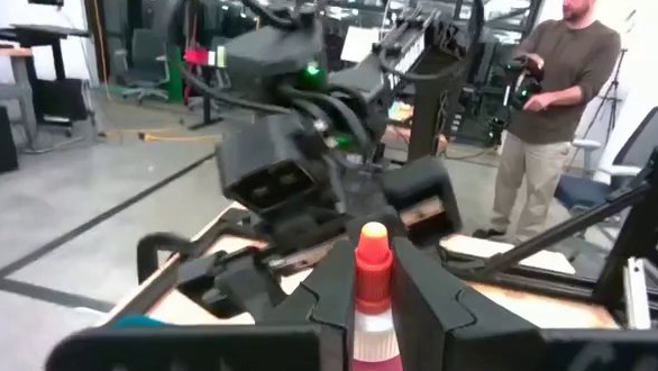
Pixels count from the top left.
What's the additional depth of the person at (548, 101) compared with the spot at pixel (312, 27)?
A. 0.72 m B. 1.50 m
B
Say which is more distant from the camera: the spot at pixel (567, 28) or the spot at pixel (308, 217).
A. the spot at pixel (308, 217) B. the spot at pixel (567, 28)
B
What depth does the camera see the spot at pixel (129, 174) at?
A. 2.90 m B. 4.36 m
A
